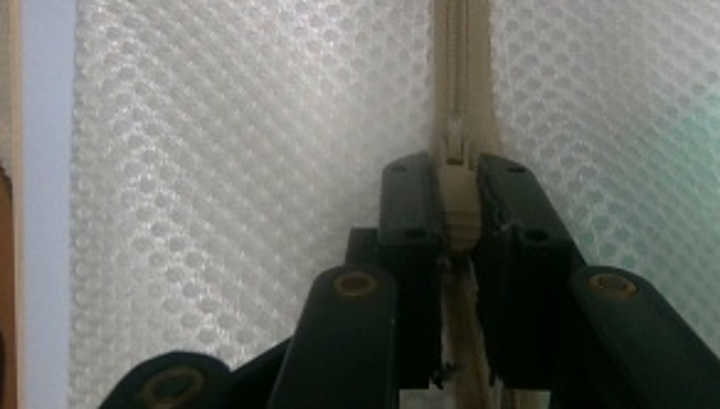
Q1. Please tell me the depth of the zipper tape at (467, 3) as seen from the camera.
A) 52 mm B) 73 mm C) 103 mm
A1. C)

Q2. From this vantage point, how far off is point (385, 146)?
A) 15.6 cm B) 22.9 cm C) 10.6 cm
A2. C)

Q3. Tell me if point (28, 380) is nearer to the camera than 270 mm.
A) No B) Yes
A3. B)

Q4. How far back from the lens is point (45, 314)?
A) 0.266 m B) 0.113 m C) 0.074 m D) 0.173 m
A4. B)

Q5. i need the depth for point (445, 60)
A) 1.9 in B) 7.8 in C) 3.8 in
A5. C)

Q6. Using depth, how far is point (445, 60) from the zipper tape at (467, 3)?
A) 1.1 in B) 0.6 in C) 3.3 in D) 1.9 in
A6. B)

